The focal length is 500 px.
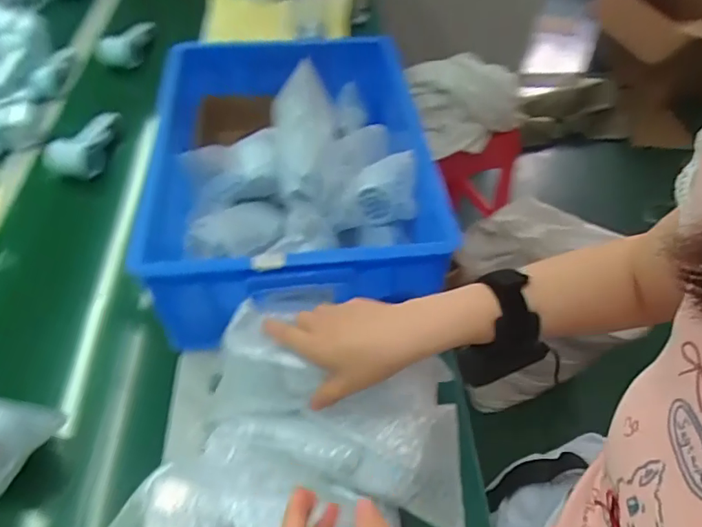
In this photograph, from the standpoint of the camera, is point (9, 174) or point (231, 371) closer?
point (231, 371)

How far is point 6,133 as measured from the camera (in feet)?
2.654

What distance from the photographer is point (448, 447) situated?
458 millimetres

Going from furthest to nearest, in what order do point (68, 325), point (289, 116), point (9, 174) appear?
point (68, 325)
point (9, 174)
point (289, 116)

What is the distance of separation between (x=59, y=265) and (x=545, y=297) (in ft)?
2.545

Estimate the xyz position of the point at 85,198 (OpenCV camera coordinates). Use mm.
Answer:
(-435, -107, 833)

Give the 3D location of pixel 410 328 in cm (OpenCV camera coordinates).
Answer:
(4.4, 4.9, 37.5)

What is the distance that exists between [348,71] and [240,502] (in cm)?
63.0

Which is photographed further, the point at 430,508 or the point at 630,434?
the point at 430,508

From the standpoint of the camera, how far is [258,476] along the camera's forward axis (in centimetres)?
41.1

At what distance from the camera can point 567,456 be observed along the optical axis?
404 mm

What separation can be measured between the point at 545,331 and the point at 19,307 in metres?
0.803

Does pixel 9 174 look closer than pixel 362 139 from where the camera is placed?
No

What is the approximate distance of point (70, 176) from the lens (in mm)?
813

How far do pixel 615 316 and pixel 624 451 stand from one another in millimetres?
173

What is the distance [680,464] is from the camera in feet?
0.638

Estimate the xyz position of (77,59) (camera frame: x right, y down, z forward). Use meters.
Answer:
(-0.549, -0.409, 1.028)

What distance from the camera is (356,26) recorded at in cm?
122.6

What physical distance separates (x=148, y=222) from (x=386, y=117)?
402 millimetres

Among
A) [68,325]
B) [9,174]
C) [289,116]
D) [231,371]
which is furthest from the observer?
[68,325]

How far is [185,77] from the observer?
0.803m

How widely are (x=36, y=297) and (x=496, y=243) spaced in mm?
941

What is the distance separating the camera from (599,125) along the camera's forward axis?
2370 mm
